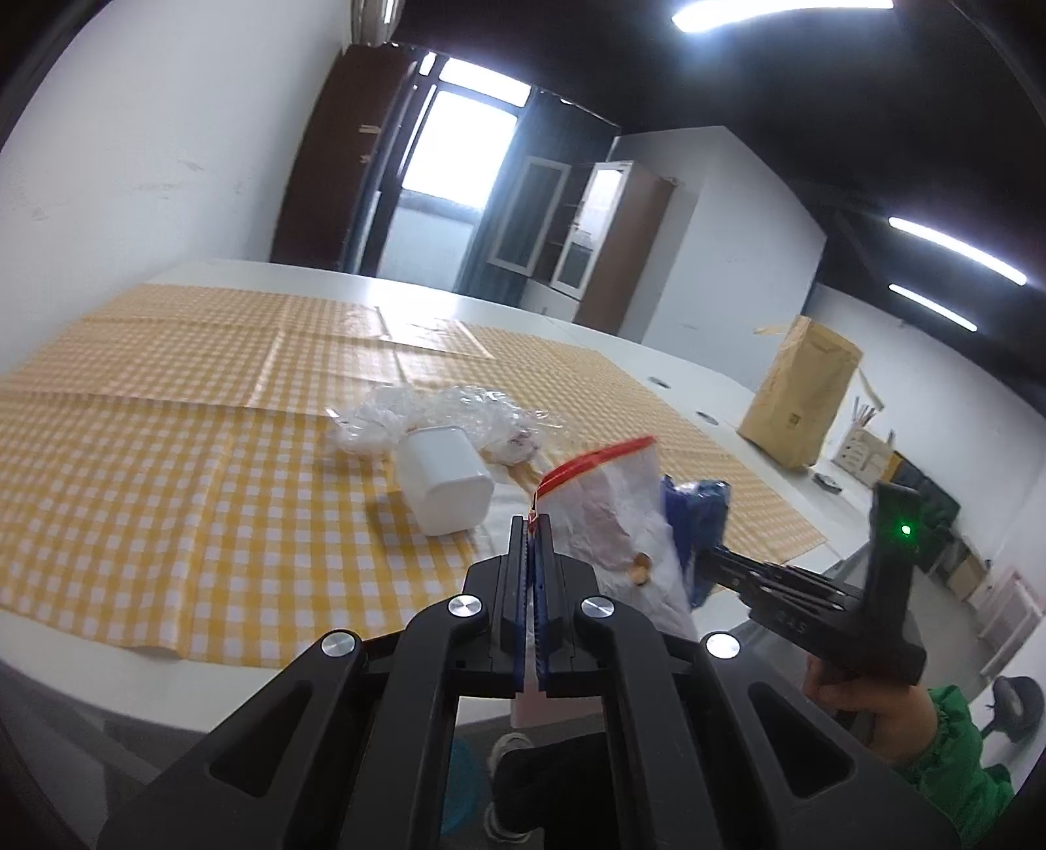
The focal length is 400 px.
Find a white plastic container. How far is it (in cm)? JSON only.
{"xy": [444, 479], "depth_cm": 26.5}
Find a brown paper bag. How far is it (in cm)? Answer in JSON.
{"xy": [793, 408], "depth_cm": 76.2}
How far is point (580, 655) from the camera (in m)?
0.07
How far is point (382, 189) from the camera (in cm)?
279.5
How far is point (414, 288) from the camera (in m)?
1.11
